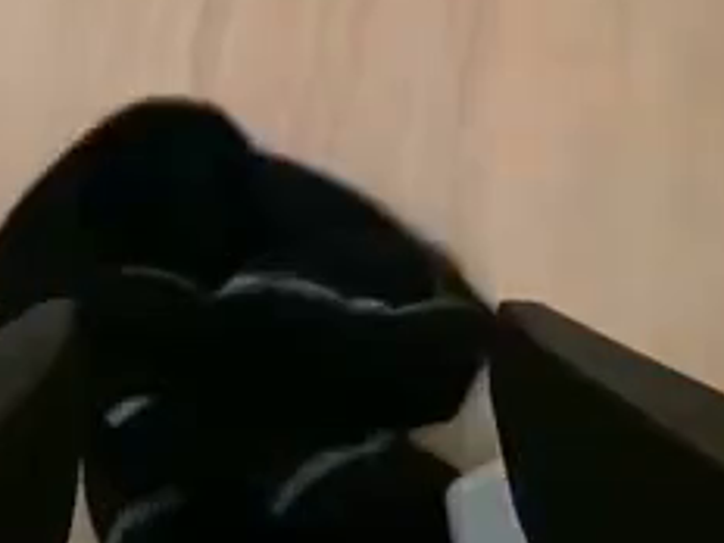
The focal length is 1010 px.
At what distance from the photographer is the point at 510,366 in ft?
0.347

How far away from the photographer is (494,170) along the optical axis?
0.162m

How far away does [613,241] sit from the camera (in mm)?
163

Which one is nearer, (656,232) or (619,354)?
(619,354)

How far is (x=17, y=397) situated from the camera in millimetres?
79

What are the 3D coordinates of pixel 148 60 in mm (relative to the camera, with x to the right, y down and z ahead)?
(-34, -33, 156)

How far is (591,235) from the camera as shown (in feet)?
0.533

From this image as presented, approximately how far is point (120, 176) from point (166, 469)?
1.66 inches

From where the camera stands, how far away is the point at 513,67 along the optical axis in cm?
16.5

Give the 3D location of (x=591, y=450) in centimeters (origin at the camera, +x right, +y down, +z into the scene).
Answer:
(1.9, 1.5, 9.0)

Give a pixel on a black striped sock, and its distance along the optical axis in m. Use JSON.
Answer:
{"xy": [244, 379], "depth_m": 0.141}

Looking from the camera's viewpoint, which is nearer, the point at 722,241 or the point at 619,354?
the point at 619,354

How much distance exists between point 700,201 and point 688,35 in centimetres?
2.7

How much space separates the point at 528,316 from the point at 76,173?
0.238 feet

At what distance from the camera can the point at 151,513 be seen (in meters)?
0.137

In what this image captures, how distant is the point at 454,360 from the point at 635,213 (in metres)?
0.040

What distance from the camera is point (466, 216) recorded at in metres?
0.160

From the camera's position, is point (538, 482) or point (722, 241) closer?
point (538, 482)
